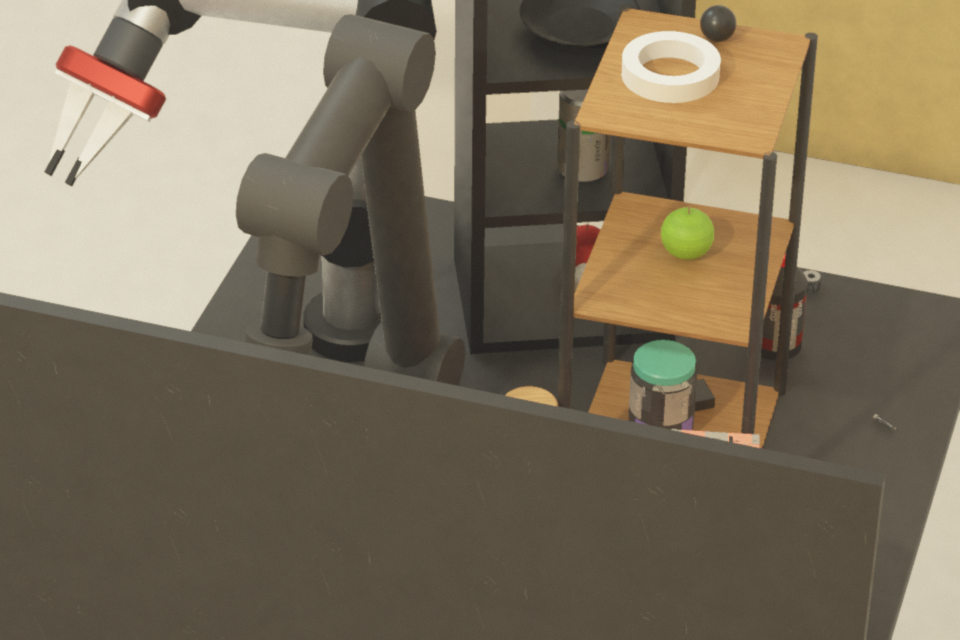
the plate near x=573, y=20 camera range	3.81 meters
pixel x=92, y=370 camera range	3.25 meters
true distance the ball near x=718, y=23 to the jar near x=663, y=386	0.48 meters
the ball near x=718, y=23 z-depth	3.54 meters
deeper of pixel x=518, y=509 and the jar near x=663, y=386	the jar near x=663, y=386
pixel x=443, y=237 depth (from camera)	4.16 meters
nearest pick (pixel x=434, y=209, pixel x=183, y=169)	pixel x=434, y=209
